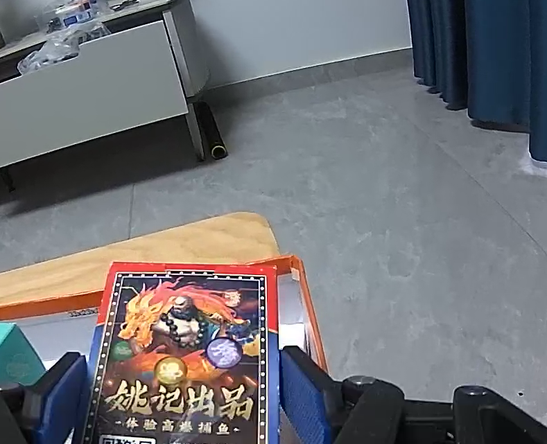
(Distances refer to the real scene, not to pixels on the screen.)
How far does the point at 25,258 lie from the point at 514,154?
1.21 meters

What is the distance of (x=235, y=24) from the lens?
5.120ft

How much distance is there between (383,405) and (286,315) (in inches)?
7.23

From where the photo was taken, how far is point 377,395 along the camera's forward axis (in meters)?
0.09

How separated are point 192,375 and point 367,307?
2.467 ft

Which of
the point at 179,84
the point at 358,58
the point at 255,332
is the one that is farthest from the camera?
the point at 358,58

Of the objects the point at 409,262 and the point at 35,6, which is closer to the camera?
the point at 409,262

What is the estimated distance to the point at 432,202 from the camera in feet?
3.50

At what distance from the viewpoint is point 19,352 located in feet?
0.63

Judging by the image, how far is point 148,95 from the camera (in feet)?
3.80

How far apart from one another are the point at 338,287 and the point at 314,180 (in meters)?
0.38

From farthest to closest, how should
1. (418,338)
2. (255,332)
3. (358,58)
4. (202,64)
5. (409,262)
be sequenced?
(358,58), (202,64), (409,262), (418,338), (255,332)

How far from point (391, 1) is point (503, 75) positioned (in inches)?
21.86

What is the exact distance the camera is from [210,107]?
1.68 metres

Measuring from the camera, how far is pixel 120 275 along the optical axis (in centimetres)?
15.6

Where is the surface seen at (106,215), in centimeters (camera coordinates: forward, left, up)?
(123.7, 41.3, 1.7)

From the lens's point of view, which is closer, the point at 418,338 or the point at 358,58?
the point at 418,338

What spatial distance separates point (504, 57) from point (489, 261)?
0.58 meters

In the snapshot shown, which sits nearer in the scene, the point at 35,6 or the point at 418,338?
the point at 418,338

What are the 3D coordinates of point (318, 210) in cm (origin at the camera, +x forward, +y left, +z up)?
(111.0, -9.7, 2.4)

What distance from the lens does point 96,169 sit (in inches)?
57.27

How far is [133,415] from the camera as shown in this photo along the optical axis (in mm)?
123

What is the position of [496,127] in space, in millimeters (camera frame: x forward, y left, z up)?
(1295, -610, 252)
